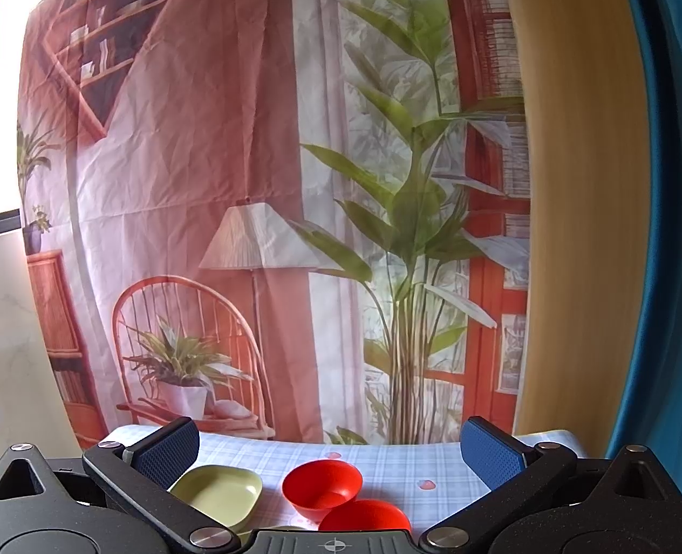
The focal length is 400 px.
**Question:** For this image, determine the depth of the spot at (220,493). (Unit: cm) Tell me briefly.
**Answer:** The depth is 56.5 cm.

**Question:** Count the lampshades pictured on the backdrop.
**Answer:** one

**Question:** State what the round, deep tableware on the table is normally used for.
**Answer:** It is normally used for holding or serving food.

**Question:** The point at (106,409) — depth (cm)? Tell me briefly.
**Answer:** Depth: 94.8 cm.

**Question:** The checked counter at (393,460) is how far from the camera (cm)? Tell me briefly.
**Answer:** The depth is 64.1 cm.

**Question:** I'd like the distance from the camera to the point at (402,488). (Unit: cm) Tell me briefly.
**Answer:** The camera is 56.5 cm from the point at (402,488).

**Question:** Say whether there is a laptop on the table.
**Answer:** No, there isn't.

